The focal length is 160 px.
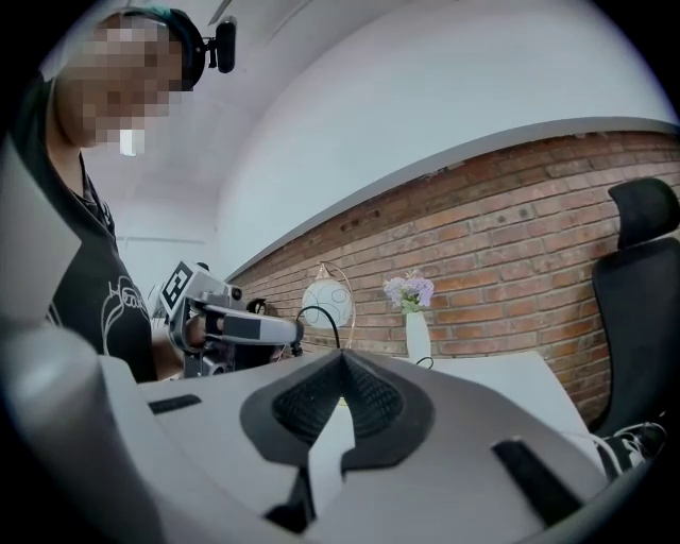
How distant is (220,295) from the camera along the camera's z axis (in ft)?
0.57

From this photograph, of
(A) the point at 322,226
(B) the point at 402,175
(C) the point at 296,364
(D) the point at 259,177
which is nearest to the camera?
(C) the point at 296,364

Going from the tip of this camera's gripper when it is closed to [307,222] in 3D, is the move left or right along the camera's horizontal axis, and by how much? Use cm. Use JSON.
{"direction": "left", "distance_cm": 16.5}

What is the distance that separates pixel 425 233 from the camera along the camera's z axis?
561mm

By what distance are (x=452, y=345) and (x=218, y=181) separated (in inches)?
140.38

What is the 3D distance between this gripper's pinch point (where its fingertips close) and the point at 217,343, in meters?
0.14

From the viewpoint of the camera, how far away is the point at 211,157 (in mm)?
1680

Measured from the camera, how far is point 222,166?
1911mm

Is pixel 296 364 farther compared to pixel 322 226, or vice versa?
pixel 322 226

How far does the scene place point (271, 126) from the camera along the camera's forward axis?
1113 millimetres

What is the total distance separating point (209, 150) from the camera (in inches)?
60.87

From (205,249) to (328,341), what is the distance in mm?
2618

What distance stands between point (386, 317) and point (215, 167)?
307.3 centimetres

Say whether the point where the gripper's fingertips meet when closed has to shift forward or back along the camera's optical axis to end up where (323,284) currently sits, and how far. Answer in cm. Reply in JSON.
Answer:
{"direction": "forward", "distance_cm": 28.7}

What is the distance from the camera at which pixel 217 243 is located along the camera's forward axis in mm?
2185

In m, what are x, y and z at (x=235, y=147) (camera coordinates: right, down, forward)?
(-1.468, -1.724, 1.663)

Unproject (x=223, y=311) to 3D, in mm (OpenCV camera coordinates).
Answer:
(-119, 41, 139)

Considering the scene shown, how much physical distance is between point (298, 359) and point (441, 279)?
0.58 m

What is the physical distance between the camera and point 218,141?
147.7cm

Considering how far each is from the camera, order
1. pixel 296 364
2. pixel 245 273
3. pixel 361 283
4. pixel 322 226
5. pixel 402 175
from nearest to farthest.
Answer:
pixel 296 364, pixel 402 175, pixel 361 283, pixel 322 226, pixel 245 273

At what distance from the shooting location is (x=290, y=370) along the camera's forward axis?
0.07 meters

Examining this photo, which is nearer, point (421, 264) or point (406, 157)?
point (406, 157)

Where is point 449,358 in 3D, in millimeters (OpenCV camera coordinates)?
(401, 323, 484)

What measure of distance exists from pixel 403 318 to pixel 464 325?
23.3 cm

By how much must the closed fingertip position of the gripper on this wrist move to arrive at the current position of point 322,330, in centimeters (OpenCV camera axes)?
(-10.2, 29.7, 79.8)

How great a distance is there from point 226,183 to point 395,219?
8.905 feet

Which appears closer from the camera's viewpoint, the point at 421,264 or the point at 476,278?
the point at 476,278
